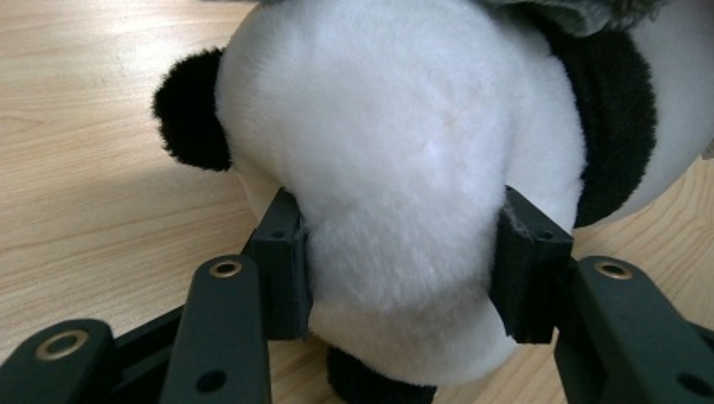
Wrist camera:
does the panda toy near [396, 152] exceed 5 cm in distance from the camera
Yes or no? yes
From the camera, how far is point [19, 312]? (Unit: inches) approx. 4.7 in
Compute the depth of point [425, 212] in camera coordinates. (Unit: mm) approx. 80 mm
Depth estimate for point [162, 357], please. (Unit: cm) approx. 6.7 cm
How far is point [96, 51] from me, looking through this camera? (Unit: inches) approx. 7.8 in
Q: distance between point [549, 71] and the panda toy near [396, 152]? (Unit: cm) approx. 6.3 cm
